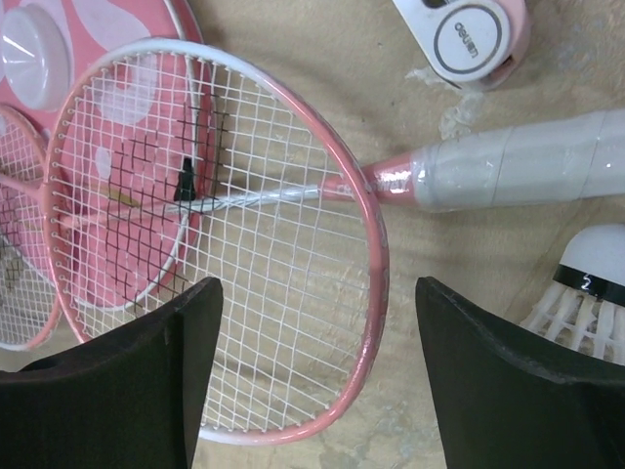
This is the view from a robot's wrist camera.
The off-center distance of the white shuttlecock from the gripper centerline is 87 mm to the right.
The picture puts the white shuttlecock at a depth of 138 mm.
